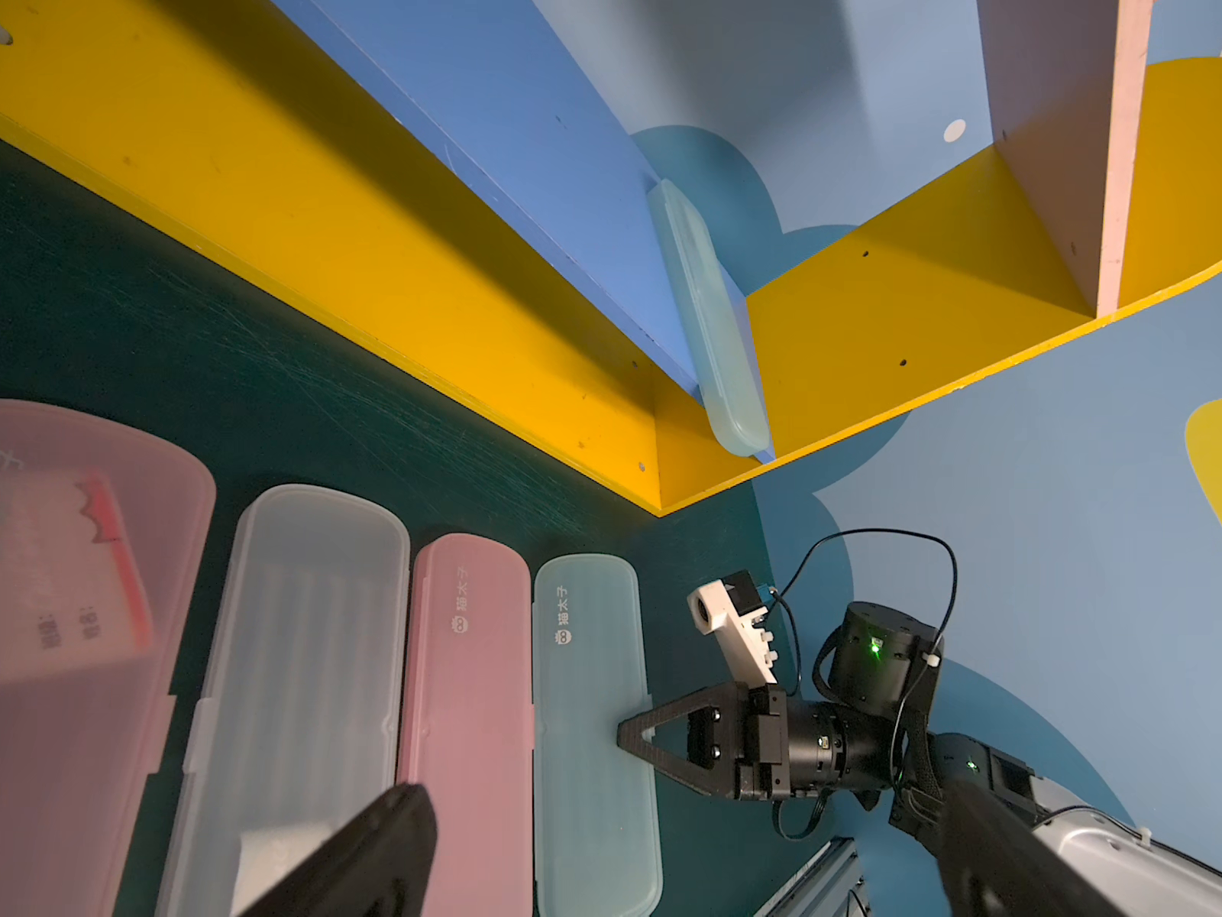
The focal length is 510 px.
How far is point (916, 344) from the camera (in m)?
0.43
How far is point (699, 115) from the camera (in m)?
0.54
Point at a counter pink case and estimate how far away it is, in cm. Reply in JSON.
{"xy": [465, 753], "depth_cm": 28.1}
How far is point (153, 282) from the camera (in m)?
0.24
